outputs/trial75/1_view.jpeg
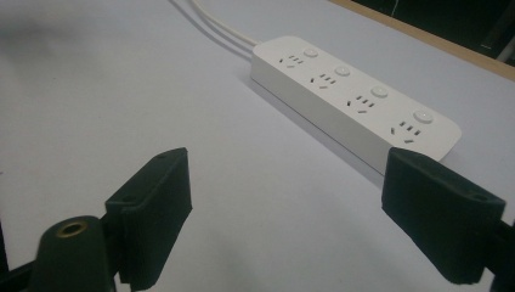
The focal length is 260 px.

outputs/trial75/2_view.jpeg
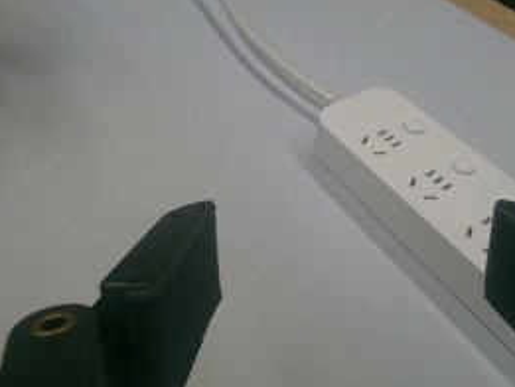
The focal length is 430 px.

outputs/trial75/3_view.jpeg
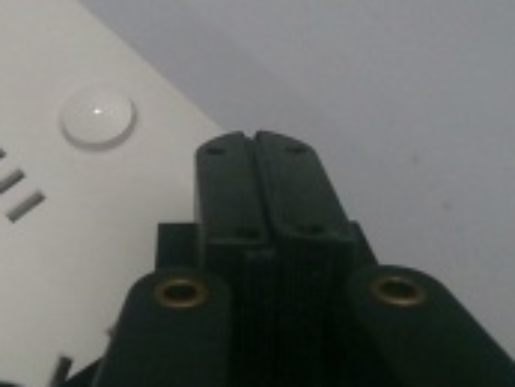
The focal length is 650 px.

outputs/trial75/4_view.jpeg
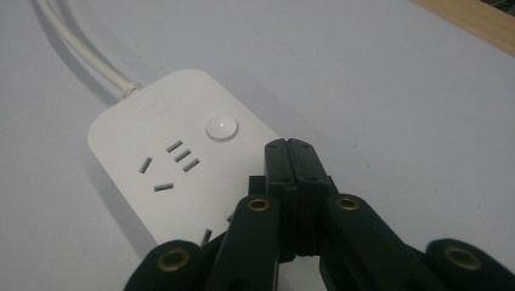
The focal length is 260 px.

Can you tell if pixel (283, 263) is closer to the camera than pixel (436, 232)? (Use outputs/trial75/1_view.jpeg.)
no
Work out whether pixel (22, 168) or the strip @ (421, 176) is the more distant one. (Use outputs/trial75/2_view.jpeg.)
Pixel (22, 168) is deeper.
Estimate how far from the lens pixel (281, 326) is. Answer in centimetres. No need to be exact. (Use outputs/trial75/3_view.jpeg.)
That's 8 cm.
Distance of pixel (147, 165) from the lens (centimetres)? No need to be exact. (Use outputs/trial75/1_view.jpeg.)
The camera is 8 cm from pixel (147, 165).
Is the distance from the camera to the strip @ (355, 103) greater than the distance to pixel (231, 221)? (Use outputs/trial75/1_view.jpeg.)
yes
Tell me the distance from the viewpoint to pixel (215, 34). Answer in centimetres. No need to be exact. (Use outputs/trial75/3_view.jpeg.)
It's 18 cm away.
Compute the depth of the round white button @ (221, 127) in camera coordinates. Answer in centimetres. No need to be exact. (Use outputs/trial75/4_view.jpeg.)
Roughly 12 cm.
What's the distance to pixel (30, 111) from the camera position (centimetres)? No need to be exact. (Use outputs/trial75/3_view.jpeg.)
Looks like 12 cm.
